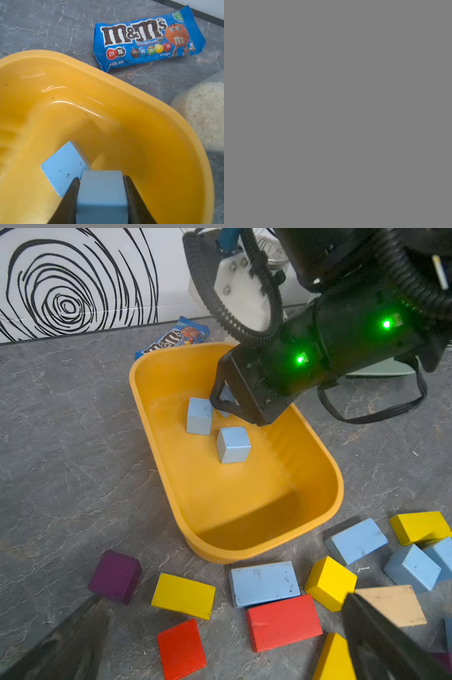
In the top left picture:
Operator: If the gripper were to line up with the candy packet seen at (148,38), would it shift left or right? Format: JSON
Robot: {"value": "right"}
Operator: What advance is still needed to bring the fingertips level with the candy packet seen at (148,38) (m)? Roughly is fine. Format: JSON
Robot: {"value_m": 0.11}
